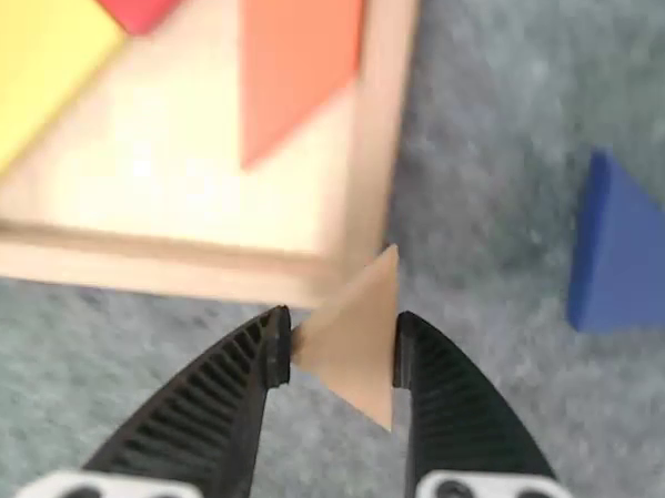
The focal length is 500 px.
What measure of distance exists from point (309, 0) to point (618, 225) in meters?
0.09

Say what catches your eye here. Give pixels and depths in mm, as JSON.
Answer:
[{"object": "blue triangle", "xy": [623, 258], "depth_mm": 128}, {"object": "small tan triangle", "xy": [351, 342], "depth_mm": 117}]

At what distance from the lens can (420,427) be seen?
8.9 cm

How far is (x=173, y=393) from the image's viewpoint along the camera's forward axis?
0.09 metres

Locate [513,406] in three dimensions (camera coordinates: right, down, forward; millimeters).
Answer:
(57, 50, 158)

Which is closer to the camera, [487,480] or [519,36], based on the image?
[487,480]

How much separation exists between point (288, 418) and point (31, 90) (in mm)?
117

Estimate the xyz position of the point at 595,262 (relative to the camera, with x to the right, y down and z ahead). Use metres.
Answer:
(0.068, 0.003, 0.129)

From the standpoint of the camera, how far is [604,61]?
0.11 metres

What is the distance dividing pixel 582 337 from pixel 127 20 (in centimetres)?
14.4

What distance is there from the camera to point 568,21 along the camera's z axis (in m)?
0.11

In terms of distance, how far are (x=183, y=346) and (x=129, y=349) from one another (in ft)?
0.06

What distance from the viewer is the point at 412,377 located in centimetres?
10.5

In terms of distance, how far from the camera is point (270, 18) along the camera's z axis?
0.356 ft

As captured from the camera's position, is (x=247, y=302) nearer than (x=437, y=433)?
No

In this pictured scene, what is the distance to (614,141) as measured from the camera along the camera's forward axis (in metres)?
0.12

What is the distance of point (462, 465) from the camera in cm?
7.9

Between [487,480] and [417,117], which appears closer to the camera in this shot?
[487,480]
